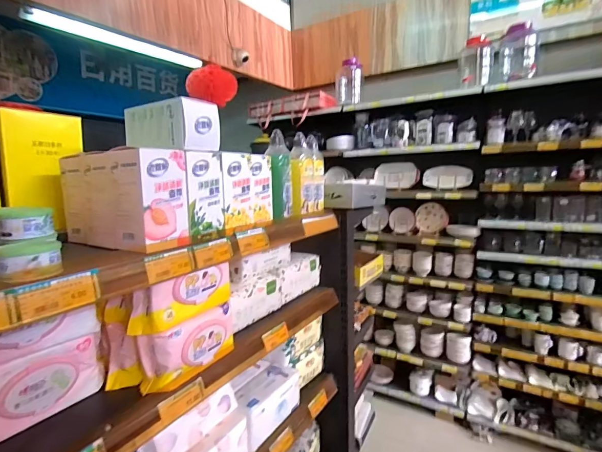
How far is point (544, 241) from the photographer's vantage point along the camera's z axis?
2.105 m

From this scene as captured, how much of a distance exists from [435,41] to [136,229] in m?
2.554

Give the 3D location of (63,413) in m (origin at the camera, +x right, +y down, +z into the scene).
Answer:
(-0.347, 0.274, 0.497)

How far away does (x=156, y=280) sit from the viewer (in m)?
0.500

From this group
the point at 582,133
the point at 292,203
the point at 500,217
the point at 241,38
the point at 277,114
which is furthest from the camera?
the point at 277,114

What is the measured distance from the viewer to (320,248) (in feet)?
3.445

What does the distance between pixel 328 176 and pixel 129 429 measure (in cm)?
238.7

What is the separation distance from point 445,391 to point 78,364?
2.477 metres

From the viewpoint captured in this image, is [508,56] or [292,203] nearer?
[292,203]

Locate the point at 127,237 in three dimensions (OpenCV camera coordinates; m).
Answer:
(-0.262, 0.017, 0.521)

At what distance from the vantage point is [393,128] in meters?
2.460

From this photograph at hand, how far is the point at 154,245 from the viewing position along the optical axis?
0.511 m

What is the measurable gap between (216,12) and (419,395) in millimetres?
2846

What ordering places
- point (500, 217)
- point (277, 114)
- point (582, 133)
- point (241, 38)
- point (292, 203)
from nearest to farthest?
point (292, 203) → point (582, 133) → point (500, 217) → point (241, 38) → point (277, 114)

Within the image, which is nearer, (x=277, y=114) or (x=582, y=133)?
(x=582, y=133)

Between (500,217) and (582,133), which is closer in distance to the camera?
(582,133)

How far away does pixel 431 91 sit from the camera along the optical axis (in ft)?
7.845

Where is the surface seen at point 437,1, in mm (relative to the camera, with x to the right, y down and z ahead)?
(891, -1474, 2415)

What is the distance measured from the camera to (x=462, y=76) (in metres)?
2.243

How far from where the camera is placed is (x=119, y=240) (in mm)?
532

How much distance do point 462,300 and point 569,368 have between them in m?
0.618

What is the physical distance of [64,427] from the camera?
1.618ft

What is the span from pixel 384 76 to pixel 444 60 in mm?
423
